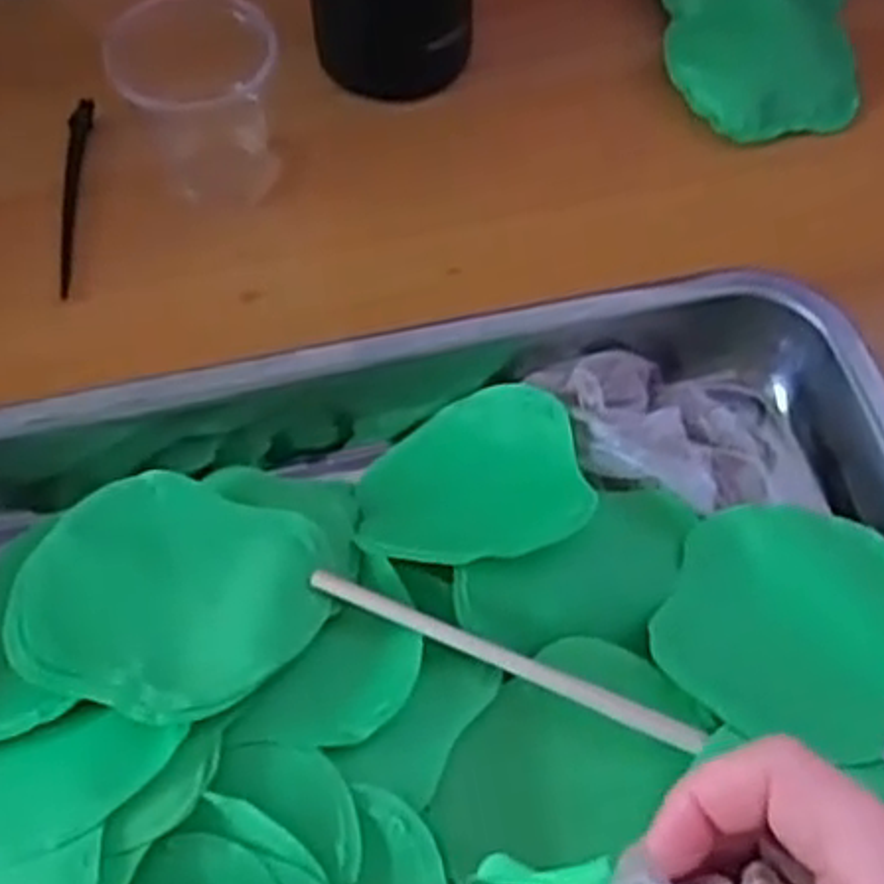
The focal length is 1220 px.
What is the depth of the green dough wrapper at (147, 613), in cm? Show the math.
Edges: (5, 607), (331, 607)
True size ≈ 10.0 cm
Apparent size = 331 - 5 = 326 px
Depth = focal length · true size / apparent size = 1220 · 10.0 / 326 = 37.4 cm
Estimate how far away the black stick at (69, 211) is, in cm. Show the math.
Edges: (83, 98), (61, 300)
True size ≈ 8.4 cm
Apparent size = √((83 - 61)² + (300 - 98)²) = 203 px
Depth = focal length · true size / apparent size = 1220 · 8.4 / 203 = 50.5 cm
